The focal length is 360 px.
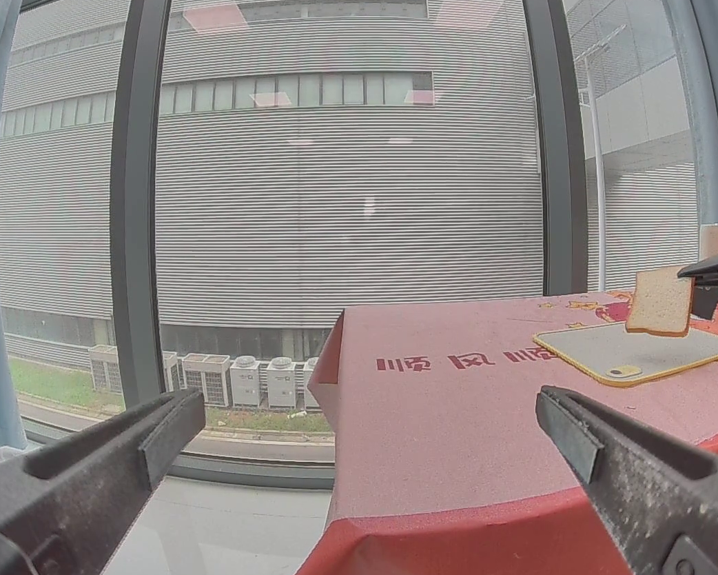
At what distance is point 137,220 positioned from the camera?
1.085 meters

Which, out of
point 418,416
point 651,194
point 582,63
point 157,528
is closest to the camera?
point 418,416

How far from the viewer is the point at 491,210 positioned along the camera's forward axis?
1.199 metres

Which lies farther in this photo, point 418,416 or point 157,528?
point 157,528

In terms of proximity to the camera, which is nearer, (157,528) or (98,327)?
(157,528)

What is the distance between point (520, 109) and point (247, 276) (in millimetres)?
1150

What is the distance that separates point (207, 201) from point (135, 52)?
0.586m

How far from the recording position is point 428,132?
1144mm

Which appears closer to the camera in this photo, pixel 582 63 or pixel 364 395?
pixel 364 395

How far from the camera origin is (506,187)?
118.5cm

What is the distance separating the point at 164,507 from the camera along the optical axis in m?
1.075

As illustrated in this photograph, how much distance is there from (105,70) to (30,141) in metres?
0.449

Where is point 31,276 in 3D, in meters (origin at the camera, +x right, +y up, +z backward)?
(-1.320, -0.013, -1.157)

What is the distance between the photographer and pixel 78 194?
3.641 feet

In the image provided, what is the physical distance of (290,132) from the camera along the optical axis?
1136 millimetres

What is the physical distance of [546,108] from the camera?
3.553 ft

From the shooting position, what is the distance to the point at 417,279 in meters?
1.235

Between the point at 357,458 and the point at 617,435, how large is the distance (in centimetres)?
23.0

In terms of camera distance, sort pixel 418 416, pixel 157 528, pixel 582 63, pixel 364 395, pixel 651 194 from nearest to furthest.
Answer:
pixel 418 416
pixel 364 395
pixel 157 528
pixel 582 63
pixel 651 194

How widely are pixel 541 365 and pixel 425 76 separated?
1.075 meters

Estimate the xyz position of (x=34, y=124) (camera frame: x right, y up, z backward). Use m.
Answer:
(-1.330, 0.596, -1.047)

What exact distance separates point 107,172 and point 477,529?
1.441 m

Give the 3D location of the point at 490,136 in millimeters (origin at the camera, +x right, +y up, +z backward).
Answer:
(469, 519, -1150)
